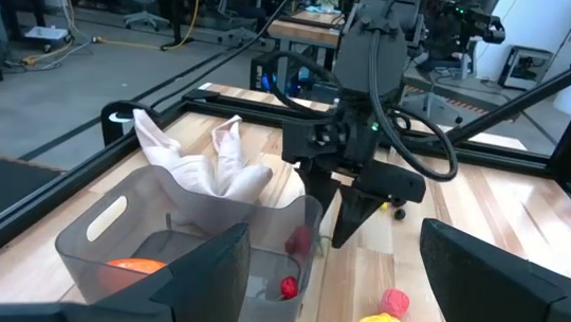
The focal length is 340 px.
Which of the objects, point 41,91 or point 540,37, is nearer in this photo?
point 41,91

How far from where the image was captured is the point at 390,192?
1.016 feet

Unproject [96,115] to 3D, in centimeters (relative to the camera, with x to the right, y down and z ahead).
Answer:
(-134.9, -31.8, 252.5)

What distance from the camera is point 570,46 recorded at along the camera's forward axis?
4198 millimetres

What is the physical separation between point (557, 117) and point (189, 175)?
4335mm

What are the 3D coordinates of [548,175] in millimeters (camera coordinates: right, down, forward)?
(497, 27, 616)

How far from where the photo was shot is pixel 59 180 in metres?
0.433

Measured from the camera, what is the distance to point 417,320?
0.322 meters

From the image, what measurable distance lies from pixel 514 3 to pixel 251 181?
16.014 feet

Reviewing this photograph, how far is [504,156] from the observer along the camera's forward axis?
653mm

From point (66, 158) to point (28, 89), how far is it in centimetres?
122.3

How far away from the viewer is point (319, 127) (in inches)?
12.74

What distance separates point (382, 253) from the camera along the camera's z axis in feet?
1.315

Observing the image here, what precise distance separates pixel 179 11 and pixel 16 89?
2.170 meters

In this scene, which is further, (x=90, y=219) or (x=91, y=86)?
(x=91, y=86)

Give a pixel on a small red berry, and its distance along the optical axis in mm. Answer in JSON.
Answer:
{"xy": [290, 287], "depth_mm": 318}

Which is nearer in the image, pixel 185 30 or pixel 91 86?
pixel 91 86

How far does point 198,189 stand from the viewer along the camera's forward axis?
0.388 m
